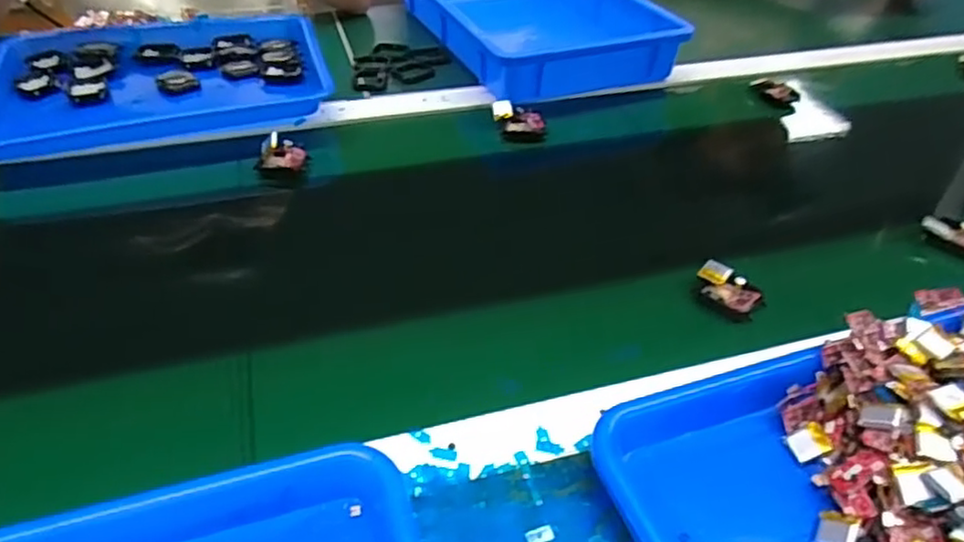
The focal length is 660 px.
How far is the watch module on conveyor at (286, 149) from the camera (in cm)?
61.9
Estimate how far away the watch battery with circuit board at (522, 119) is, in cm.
69.5
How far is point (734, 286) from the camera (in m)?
0.497
